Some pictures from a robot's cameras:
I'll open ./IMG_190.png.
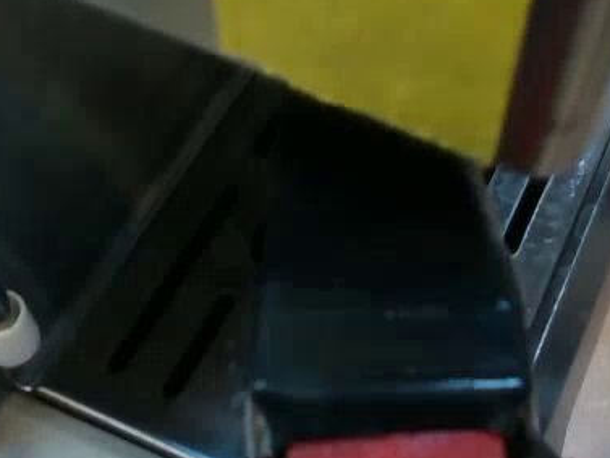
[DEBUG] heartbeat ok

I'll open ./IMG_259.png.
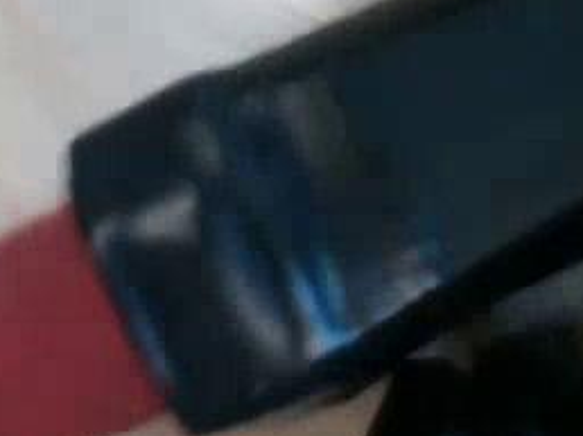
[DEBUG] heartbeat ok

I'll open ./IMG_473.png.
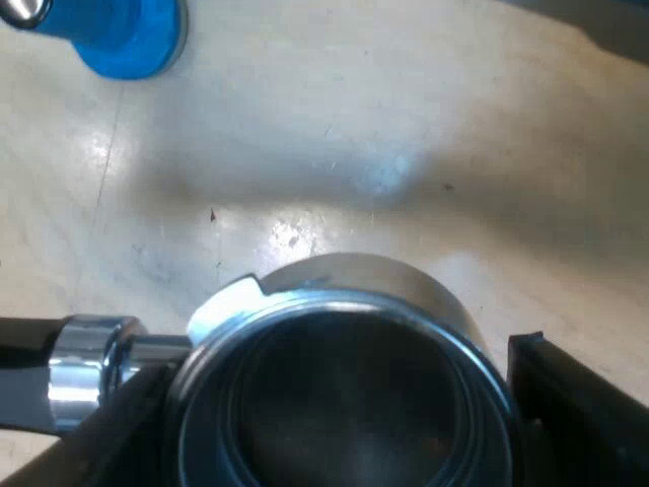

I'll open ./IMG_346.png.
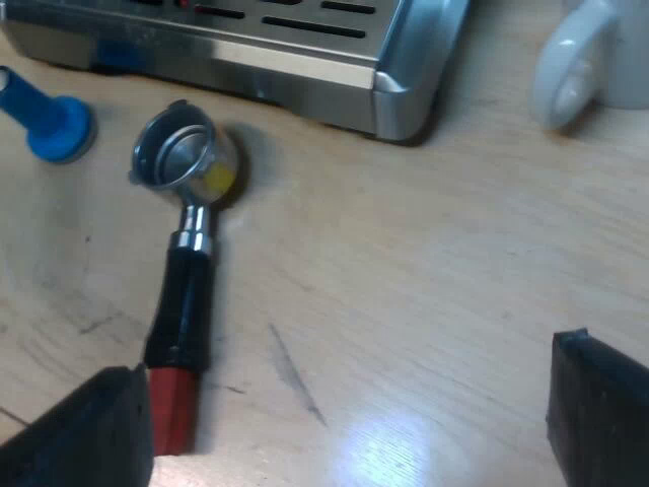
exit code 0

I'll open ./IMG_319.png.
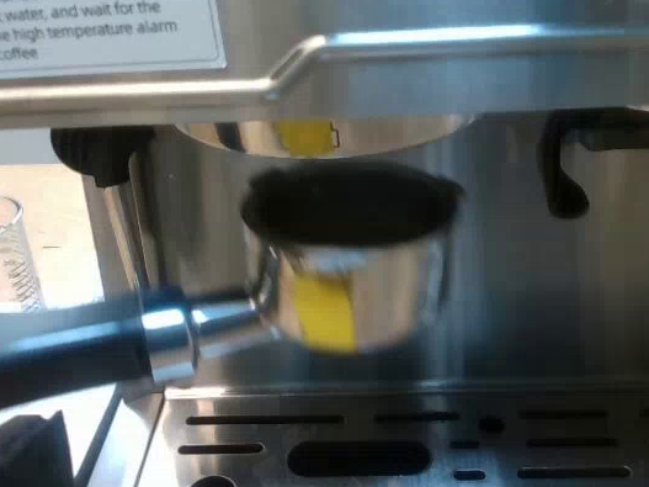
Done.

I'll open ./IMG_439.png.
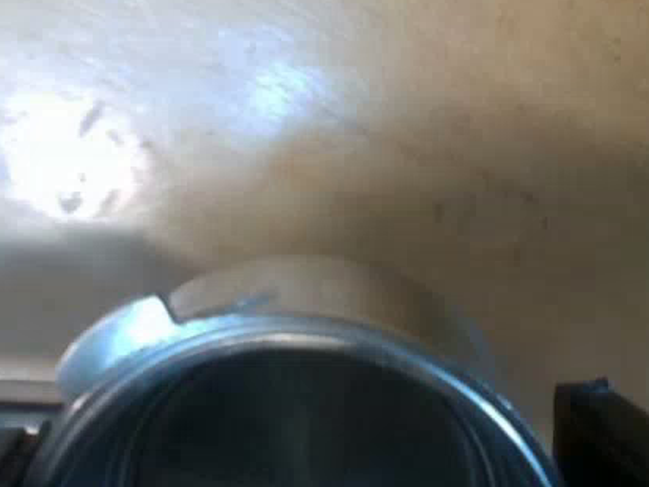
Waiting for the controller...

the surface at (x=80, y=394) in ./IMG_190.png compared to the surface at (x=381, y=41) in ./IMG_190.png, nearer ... The surface at (x=381, y=41) in ./IMG_190.png.
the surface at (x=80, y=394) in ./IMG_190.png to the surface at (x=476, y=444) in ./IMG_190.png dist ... 17.8 centimetres.
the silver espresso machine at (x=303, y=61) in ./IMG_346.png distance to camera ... 34.8 centimetres.
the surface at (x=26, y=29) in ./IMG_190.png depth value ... 20.0 centimetres.
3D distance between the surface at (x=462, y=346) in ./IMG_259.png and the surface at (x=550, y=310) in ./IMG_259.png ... 0.8 centimetres.
